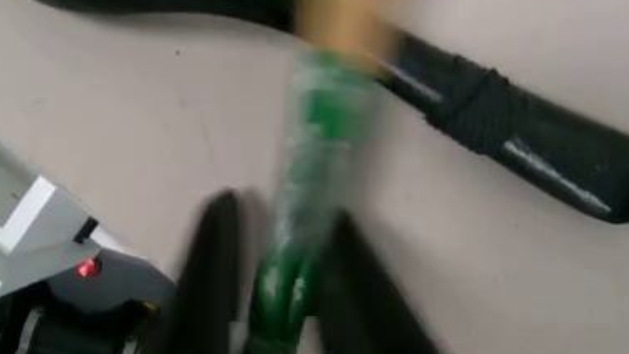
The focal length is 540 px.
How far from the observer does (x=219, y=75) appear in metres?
0.136

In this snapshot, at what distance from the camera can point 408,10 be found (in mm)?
138

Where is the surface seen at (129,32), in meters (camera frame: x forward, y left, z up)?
(0.135, 0.047, 0.037)

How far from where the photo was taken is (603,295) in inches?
5.59

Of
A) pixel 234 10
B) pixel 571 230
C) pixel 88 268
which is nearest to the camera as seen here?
pixel 234 10

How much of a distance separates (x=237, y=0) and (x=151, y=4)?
2.0cm

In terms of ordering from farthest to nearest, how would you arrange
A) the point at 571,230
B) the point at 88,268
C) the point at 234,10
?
the point at 88,268
the point at 571,230
the point at 234,10

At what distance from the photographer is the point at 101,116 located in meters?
0.135

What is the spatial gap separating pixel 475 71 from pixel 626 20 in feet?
0.147

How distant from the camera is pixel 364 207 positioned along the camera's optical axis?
0.454 ft

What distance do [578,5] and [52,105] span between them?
13.2 centimetres

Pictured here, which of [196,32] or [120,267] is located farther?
[120,267]

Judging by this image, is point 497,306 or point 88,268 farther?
point 88,268

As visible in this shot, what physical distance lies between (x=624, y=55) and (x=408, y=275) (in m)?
0.073

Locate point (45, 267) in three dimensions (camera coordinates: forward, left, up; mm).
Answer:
(467, 250, -83)

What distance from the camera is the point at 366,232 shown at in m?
0.138

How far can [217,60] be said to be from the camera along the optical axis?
0.446ft

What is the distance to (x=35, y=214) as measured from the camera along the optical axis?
40.3 centimetres

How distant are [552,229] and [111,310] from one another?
2.135 feet

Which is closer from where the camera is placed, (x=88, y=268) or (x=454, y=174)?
(x=454, y=174)

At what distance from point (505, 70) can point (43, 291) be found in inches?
29.43

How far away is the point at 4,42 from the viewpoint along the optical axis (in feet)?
0.437

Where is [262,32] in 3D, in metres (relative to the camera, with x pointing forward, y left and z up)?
(0.136, 0.013, 0.036)
